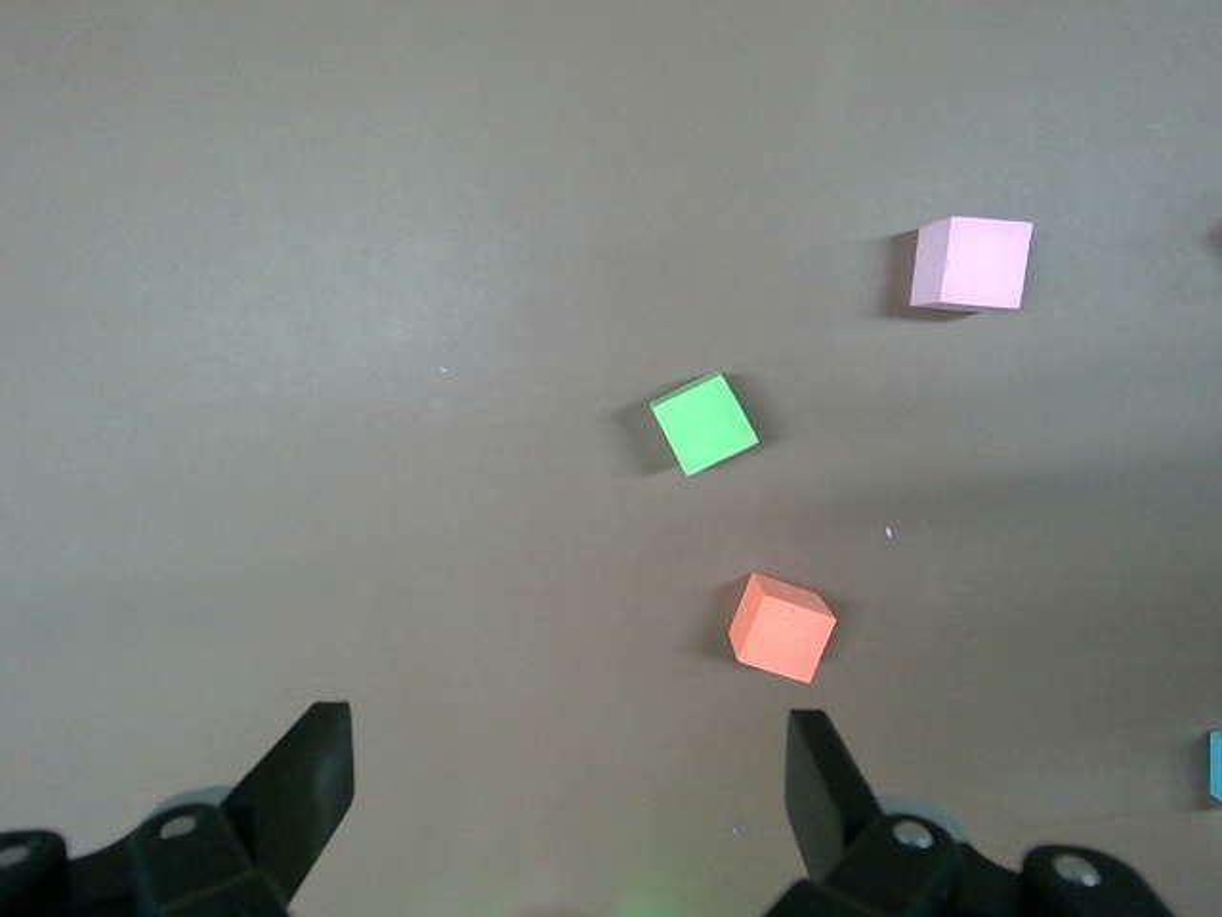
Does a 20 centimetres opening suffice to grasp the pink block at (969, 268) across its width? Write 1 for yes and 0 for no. 1
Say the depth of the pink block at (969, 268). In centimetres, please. 53.8
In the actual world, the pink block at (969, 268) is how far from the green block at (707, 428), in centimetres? 22.3
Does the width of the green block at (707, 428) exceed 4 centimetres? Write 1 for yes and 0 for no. 1
